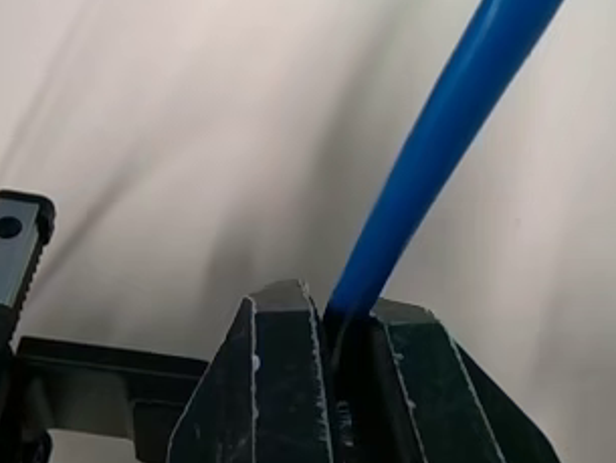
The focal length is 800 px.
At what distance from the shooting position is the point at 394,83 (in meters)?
0.211

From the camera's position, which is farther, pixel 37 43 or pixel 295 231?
pixel 37 43

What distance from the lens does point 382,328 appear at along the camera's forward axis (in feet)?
0.322

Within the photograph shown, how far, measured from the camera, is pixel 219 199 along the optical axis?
0.736 feet

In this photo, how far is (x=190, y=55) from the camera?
10.36 inches

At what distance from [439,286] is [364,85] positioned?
0.219 feet

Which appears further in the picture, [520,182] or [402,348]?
[520,182]

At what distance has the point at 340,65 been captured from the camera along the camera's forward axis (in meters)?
0.225

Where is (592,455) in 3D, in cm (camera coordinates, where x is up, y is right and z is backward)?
(-4.0, 5.0, -14.1)

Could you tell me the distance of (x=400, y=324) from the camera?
0.100 m

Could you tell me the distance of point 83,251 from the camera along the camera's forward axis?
0.794 feet

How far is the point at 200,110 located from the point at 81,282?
0.064m

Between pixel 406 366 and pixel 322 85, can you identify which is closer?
pixel 406 366

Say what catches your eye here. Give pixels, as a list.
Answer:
- blue cable [483,75]

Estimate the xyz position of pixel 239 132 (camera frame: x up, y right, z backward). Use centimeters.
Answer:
(2.8, -2.0, -23.3)

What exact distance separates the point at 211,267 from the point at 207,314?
1.4cm

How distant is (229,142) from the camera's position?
234mm
